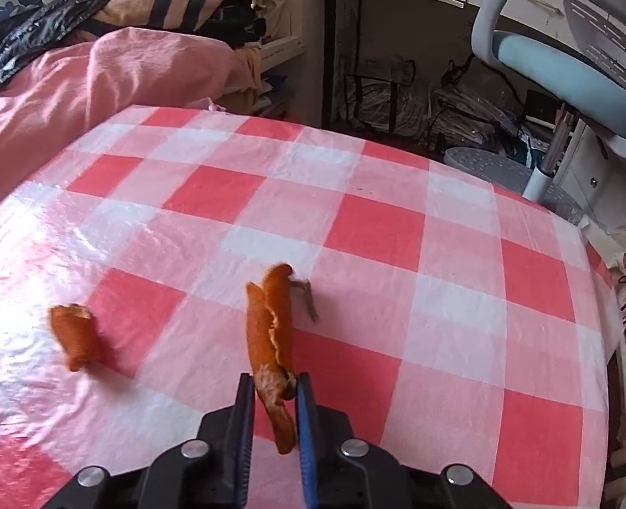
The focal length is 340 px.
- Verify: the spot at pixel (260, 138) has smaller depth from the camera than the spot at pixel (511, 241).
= No.
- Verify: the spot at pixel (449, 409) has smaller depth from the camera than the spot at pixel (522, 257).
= Yes.
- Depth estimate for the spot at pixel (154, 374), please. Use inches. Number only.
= 5.3
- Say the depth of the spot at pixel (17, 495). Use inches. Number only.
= 3.1
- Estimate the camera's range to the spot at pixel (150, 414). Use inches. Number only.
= 4.7
